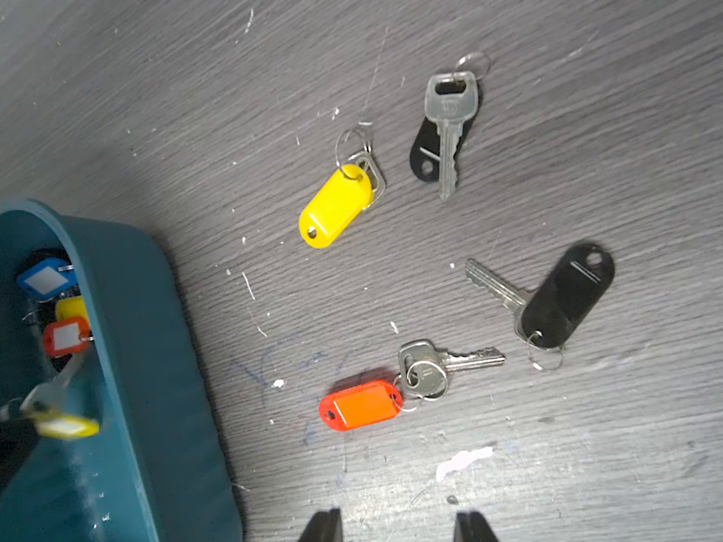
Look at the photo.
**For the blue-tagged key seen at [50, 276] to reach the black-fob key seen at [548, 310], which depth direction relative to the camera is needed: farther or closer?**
closer

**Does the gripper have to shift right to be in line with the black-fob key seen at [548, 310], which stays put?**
Yes.

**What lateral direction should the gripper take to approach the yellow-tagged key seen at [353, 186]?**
left

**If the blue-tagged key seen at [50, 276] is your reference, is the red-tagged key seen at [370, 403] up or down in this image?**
down

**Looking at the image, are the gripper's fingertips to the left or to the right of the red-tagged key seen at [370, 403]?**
right

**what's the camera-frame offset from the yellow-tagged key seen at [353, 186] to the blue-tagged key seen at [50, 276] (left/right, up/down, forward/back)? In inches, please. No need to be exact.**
left by 8 / down by 2 / forward by 3

